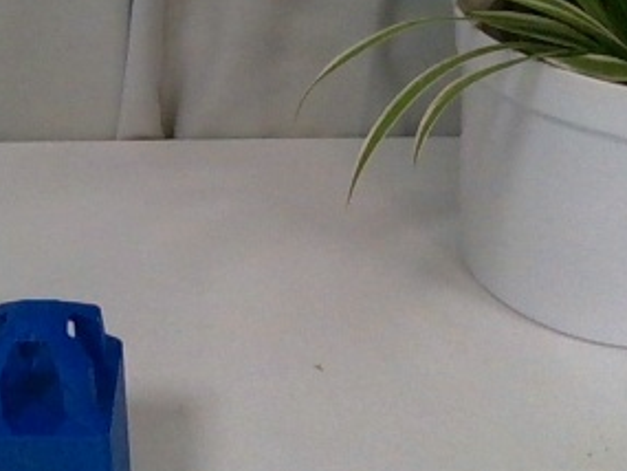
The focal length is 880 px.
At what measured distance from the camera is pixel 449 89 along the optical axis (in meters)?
0.321

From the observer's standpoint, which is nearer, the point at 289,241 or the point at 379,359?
the point at 379,359

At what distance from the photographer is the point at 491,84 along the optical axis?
0.373 m

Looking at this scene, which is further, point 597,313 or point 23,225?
point 23,225

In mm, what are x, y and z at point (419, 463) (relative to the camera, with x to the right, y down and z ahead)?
(40, 88, 349)

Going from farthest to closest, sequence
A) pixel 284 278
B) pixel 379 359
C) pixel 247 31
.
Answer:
1. pixel 247 31
2. pixel 284 278
3. pixel 379 359

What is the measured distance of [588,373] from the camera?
0.402m

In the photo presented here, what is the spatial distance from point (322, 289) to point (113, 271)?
10.5cm

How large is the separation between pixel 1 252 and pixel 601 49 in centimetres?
30.4

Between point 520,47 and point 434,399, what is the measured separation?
0.488ft

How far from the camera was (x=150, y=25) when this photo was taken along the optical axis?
0.501m

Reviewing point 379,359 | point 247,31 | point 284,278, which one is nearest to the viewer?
point 379,359

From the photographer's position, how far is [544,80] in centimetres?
34.8

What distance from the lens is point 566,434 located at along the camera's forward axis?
37.0 centimetres

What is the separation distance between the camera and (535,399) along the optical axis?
38.6 centimetres

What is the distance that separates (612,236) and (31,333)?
24.2 cm

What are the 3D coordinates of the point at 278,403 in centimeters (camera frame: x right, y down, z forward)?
(-1.5, 7.0, 36.9)

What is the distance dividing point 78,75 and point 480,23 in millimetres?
258

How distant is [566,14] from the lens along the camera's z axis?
0.335 meters

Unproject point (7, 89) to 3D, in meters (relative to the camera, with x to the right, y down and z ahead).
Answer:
(-0.190, -0.091, 0.524)

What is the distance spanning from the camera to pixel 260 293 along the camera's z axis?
433mm

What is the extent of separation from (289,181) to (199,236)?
8.2cm

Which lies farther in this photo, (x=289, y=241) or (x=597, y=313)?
(x=289, y=241)
